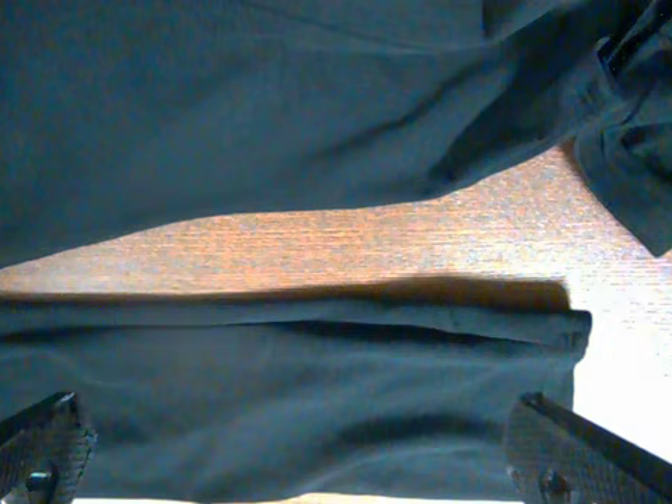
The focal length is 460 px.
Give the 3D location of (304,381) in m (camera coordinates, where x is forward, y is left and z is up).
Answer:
(0.266, 0.019, -0.076)

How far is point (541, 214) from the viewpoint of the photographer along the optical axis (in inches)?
9.59

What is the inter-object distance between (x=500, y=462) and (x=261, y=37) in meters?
0.272

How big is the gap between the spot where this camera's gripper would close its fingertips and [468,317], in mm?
172

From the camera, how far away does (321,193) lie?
24.7cm

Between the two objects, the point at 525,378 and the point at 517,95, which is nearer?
the point at 517,95

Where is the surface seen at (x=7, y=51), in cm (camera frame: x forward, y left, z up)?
(23.9, 18.5, 11.4)

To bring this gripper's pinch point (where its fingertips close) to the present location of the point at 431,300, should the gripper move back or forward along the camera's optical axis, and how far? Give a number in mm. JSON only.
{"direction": "forward", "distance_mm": 162}

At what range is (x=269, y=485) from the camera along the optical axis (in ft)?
0.923

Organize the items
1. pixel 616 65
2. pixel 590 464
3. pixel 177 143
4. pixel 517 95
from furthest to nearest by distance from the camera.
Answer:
pixel 177 143
pixel 517 95
pixel 616 65
pixel 590 464

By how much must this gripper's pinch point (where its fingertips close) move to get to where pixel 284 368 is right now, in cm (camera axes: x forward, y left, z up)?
(17.1, 2.2, -3.4)

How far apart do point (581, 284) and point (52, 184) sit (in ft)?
0.990

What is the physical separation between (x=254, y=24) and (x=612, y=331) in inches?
9.80

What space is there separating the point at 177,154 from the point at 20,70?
0.338 feet

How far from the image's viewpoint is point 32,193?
255 millimetres

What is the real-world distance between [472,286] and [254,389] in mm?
140

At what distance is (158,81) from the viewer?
9.35 inches

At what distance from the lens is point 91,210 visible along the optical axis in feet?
0.840

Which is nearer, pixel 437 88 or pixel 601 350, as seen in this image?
pixel 437 88

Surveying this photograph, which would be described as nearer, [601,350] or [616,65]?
[616,65]

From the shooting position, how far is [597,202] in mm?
241

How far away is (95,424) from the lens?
0.284 m

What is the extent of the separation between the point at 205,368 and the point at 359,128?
6.55 inches

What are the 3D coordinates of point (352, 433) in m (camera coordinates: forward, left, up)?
(0.272, -0.009, -0.108)

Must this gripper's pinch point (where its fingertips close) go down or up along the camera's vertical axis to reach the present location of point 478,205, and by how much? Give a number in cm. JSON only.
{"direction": "up", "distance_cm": 5.9}

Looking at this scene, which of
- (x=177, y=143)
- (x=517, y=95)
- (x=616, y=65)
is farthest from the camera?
(x=177, y=143)

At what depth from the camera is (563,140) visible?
0.704 feet
